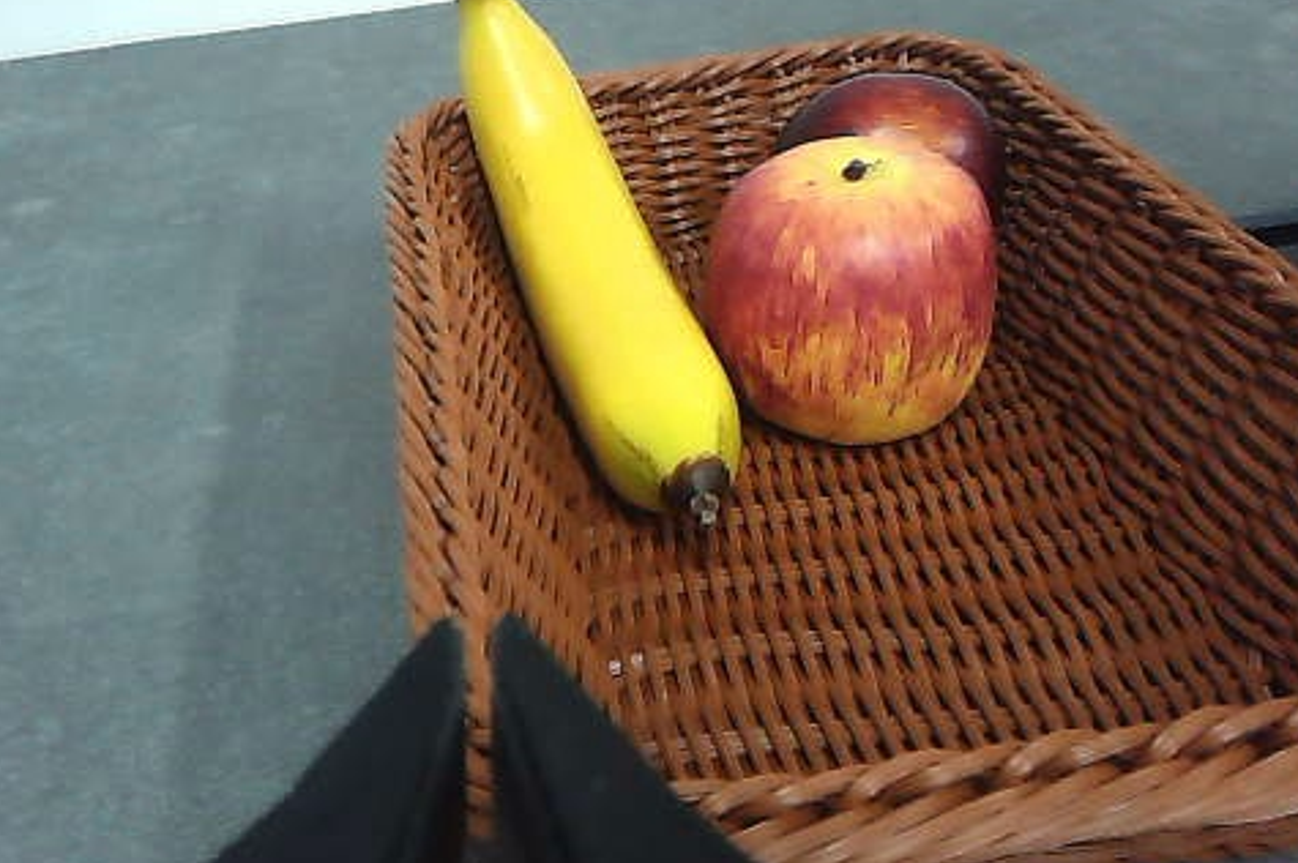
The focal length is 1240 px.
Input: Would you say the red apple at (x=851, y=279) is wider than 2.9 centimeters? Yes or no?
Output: Yes
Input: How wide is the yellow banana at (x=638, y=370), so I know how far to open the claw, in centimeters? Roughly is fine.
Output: 4 centimeters
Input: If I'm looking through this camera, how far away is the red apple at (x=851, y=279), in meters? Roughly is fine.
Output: 0.28 meters
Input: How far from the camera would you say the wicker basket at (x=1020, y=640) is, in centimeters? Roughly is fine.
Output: 26 centimeters
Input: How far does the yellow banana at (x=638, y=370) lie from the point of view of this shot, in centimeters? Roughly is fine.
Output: 28 centimeters
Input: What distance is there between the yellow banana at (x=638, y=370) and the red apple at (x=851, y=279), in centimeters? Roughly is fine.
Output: 5 centimeters
